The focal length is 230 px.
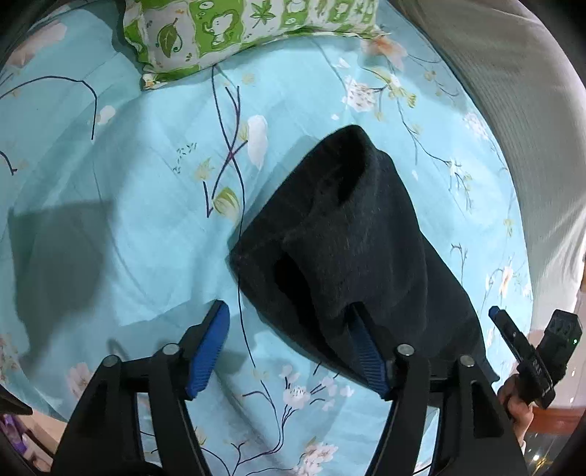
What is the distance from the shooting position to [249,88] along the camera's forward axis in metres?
0.15

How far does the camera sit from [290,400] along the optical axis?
0.524 ft

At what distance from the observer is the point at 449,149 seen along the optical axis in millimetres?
275

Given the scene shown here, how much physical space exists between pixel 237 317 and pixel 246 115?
145 millimetres

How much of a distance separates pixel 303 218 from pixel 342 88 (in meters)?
0.17

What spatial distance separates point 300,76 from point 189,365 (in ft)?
0.76

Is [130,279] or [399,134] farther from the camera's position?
[399,134]

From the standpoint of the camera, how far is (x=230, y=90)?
14.0 centimetres

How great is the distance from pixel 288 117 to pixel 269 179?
60 millimetres

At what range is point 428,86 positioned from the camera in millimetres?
259

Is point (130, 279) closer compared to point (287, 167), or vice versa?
point (130, 279)

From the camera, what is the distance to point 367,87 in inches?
8.65

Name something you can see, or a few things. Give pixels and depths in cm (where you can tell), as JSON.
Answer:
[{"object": "green-and-white patterned pillow", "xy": [227, 33]}, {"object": "light blue floral sheet", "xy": [146, 175], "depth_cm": 11.7}, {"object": "grey ribbed cover", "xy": [513, 109]}]

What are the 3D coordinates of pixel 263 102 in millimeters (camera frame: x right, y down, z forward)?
(-21, -114, 152)

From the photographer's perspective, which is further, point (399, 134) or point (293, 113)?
point (399, 134)

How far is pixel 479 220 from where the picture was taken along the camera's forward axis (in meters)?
0.30

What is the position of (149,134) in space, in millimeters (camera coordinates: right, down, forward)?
(-95, -76, 117)

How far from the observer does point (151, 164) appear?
119mm
